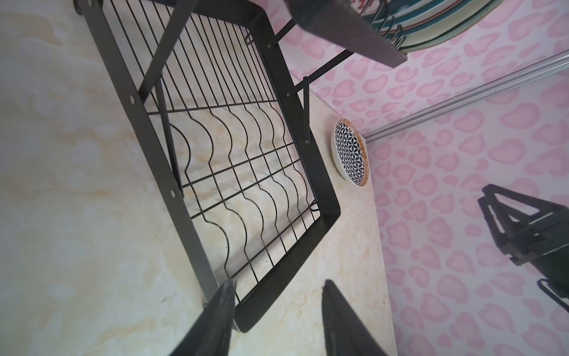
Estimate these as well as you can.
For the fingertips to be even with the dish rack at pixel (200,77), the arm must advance 27 cm.
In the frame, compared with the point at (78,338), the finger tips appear higher.
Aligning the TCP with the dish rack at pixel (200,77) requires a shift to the left.
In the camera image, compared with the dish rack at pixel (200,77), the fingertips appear lower.
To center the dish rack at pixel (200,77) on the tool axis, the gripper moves 12 cm to the left and 8 cm up.
